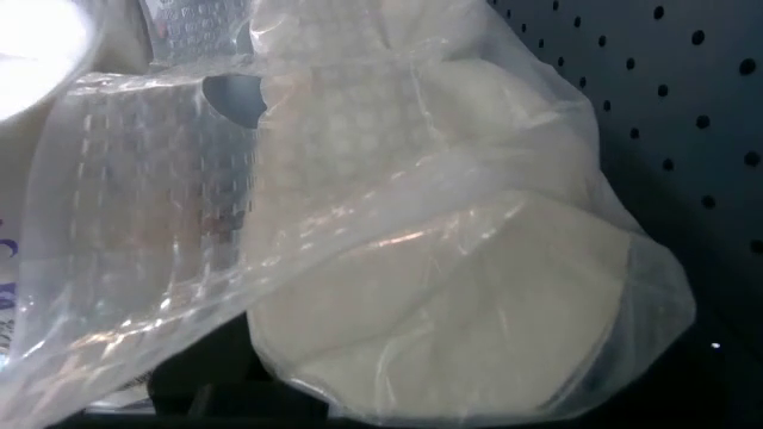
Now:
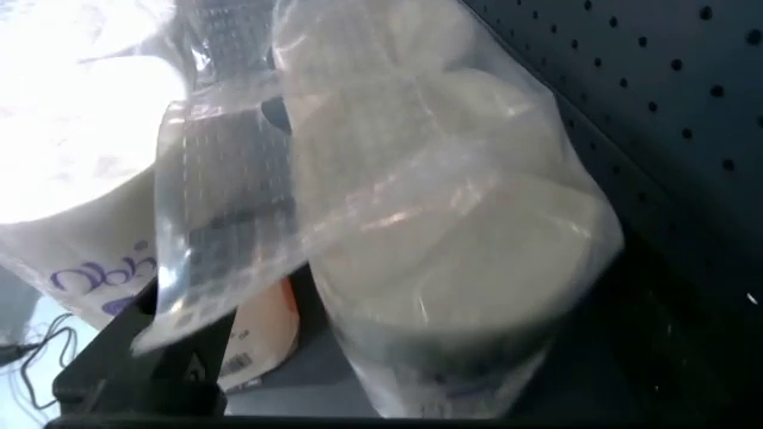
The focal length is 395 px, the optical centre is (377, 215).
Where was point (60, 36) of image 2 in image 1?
out of view
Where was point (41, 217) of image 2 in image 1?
out of view
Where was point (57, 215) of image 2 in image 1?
out of view
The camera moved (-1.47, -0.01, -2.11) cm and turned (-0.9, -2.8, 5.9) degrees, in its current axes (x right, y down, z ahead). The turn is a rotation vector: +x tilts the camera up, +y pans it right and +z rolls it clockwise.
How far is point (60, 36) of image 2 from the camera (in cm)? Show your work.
Same point in image 1: out of view, so can't triangulate
Depth: about 15.4 cm
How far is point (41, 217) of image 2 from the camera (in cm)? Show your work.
Same point in image 1: out of view, so can't triangulate
Depth: about 10.3 cm
